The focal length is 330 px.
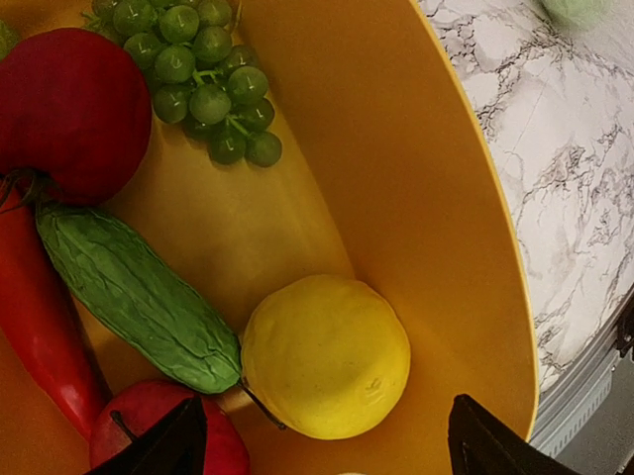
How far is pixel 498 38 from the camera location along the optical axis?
0.740ft

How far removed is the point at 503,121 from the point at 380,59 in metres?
0.195

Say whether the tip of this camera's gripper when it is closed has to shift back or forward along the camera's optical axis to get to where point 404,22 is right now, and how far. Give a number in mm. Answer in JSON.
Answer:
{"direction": "back", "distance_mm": 22}

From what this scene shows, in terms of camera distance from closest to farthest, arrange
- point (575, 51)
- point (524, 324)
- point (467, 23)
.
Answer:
1. point (524, 324)
2. point (467, 23)
3. point (575, 51)

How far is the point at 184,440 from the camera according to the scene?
0.252 feet

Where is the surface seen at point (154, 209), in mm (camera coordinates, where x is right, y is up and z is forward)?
(-86, 18, 154)

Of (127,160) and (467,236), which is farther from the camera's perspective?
(127,160)

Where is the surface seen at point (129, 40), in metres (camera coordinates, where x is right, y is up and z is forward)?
(-0.087, 0.091, 0.113)

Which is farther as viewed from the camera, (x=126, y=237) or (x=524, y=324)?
(x=126, y=237)

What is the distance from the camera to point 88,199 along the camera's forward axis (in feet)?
0.364

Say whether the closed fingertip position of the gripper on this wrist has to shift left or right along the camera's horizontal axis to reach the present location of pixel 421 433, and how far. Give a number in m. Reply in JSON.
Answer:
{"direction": "right", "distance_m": 0.042}

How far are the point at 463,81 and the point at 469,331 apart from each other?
0.191m

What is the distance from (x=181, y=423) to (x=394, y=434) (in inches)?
3.96

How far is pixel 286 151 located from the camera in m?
0.168

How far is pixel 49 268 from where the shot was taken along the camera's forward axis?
121 millimetres

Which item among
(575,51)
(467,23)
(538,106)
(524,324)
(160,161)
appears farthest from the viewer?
(575,51)

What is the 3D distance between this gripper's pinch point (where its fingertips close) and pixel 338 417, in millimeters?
27

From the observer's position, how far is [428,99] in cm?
8.0

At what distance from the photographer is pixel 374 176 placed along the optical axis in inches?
4.73

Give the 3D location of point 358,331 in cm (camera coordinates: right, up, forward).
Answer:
(1.3, -3.3, 12.3)

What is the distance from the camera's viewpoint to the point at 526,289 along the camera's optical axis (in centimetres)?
8.0

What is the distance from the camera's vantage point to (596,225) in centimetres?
28.0

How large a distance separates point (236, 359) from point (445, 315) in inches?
3.68

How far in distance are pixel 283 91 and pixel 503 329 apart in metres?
0.136

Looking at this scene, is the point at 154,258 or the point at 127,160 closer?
the point at 127,160

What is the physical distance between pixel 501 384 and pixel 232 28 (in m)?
0.199

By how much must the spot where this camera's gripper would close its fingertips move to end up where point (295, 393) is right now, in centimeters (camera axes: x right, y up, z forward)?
(-1.1, -0.3, 2.3)
